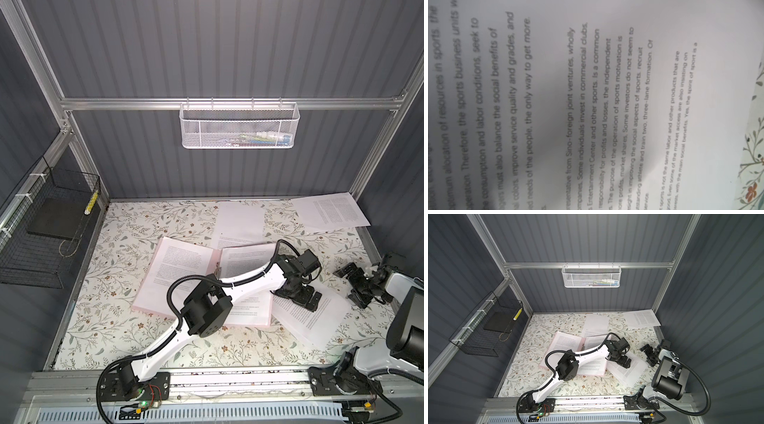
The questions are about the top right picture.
<question>hey which is further back, the surface at <432, 97> or the printed text at <594, 131>
[A] the printed text at <594, 131>
[B] the surface at <432, 97></question>
<answer>[A] the printed text at <594, 131></answer>
<question>please estimate depth for the surface at <545, 80>
[A] 2.1 in
[B] 3.7 in</question>
<answer>[B] 3.7 in</answer>
<question>For this image, is the surface at <591, 126> less than 8 in away from the camera?
[A] No
[B] Yes</question>
<answer>[B] Yes</answer>
<question>distance from camera to the surface at <603, 85>?
[A] 2.8 in
[B] 4.2 in</question>
<answer>[B] 4.2 in</answer>
<question>At what distance from the camera does the surface at <654, 155> appear?
[A] 4.8 in
[B] 10.5 in</question>
<answer>[A] 4.8 in</answer>
<question>How far apart, point to point, are the surface at <578, 189> and the printed text at <594, 131>?
[A] 1.2 in
[B] 2.0 in
[C] 0.7 in</question>
<answer>[A] 1.2 in</answer>
